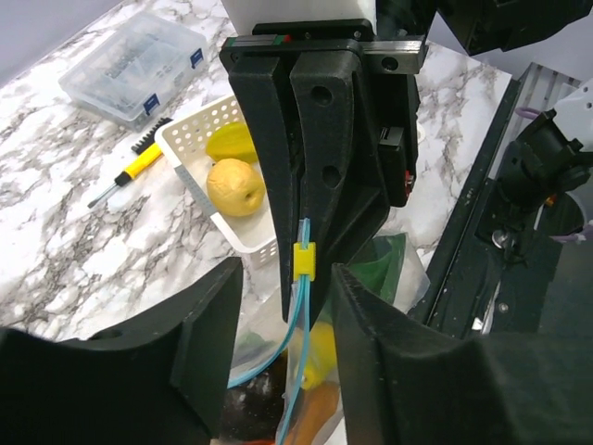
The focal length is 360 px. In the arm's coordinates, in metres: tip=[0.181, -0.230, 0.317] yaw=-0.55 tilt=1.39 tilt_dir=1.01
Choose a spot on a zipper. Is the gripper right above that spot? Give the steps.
Zipper: pixel (298, 315)
Spot straight below the gripper: (282, 292)
Offset right in the picture ≈ 0.008 m
Offset up in the picture ≈ -0.010 m
Picture right, in the arm's axes = (cos(yaw), sin(yaw)) = (cos(-0.55), sin(-0.55)) = (0.853, -0.523)
Picture up, in the arm's axes = (-sin(yaw), cos(yaw)) = (0.523, 0.853)
Move = offset right × picture right + offset up × picture up = 0.008 × (0.853, -0.523) + (-0.010) × (0.523, 0.853) = (0.002, -0.013) m
Target = tip + move = (0.181, -0.230) + (0.002, -0.013) = (0.183, -0.243) m
Length of the move = √(0.002² + (-0.013)²) = 0.013 m
Lined up (within 0.02 m)? 0.013 < 0.02, so yes
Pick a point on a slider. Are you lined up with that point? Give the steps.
Slider: pixel (306, 260)
Spot straight below the gripper: (282, 292)
Offset right in the picture ≈ 0.010 m
Offset up in the picture ≈ 0.008 m
Picture right, in the arm's axes = (cos(yaw), sin(yaw)) = (cos(-0.55), sin(-0.55)) = (0.853, -0.523)
Picture up, in the arm's axes = (-sin(yaw), cos(yaw)) = (0.523, 0.853)
Move = offset right × picture right + offset up × picture up = 0.010 × (0.853, -0.523) + 0.008 × (0.523, 0.853) = (0.013, 0.002) m
Target = tip + move = (0.181, -0.230) + (0.013, 0.002) = (0.194, -0.228) m
Length of the move = √(0.013² + 0.002²) = 0.013 m
Lined up (within 0.02 m)? 0.013 < 0.02, so yes
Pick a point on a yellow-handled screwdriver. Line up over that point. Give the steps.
Yellow-handled screwdriver: pixel (130, 171)
Spot straight below the gripper: (282, 292)
Offset right in the picture ≈ -0.212 m
Offset up in the picture ≈ 0.256 m
Picture right, in the arm's axes = (cos(yaw), sin(yaw)) = (cos(-0.55), sin(-0.55)) = (0.853, -0.523)
Picture up, in the arm's axes = (-sin(yaw), cos(yaw)) = (0.523, 0.853)
Move = offset right × picture right + offset up × picture up = -0.212 × (0.853, -0.523) + 0.256 × (0.523, 0.853) = (-0.047, 0.329) m
Target = tip + move = (0.181, -0.230) + (-0.047, 0.329) = (0.134, 0.099) m
Length of the move = √((-0.047)² + 0.329²) = 0.332 m
Lined up already (within 0.02 m)? 0.332 ≥ 0.02, so no
